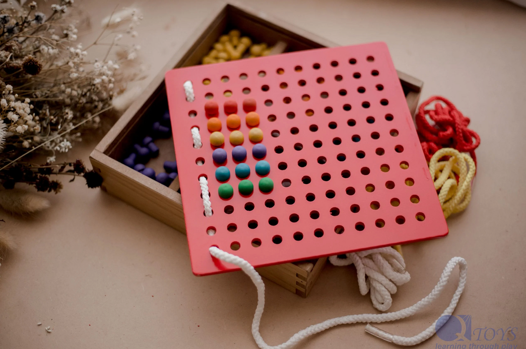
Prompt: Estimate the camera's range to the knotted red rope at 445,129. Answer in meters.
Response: About 0.64 m

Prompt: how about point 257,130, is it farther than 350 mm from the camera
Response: Yes

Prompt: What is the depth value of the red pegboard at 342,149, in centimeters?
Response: About 58 cm

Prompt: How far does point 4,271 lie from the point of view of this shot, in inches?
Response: About 24 in

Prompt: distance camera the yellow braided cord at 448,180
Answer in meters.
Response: About 0.61 m

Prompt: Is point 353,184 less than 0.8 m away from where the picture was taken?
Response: Yes

